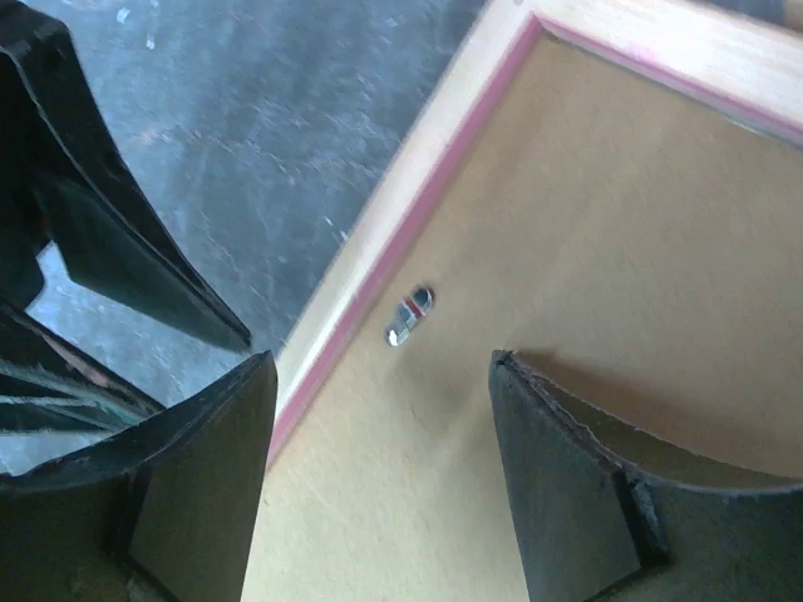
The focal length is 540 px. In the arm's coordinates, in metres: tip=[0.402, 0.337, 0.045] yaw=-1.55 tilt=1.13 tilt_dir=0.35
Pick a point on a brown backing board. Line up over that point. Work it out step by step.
Brown backing board: at (648, 247)
Spot straight below the gripper: (429, 365)
Error right in the picture: about 0.065 m
Error up in the picture: about 0.029 m
Picture right, in the arm's axes = (cos(yaw), sin(yaw)) = (cos(-1.55), sin(-1.55)) = (0.021, -1.000)
Picture up, in the arm's axes = (-sin(yaw), cos(yaw)) = (1.000, 0.021)
Move = error right * picture right + error up * picture up = 0.065 * (0.021, -1.000) + 0.029 * (1.000, 0.021) = (0.030, -0.064) m
Target = tip + move = (0.402, 0.337) + (0.030, -0.064) = (0.432, 0.273) m
Distance to move = sqrt(0.030^2 + (-0.064)^2) = 0.071 m
Lined up before the move (within 0.02 m)? 0.071 >= 0.02, so no
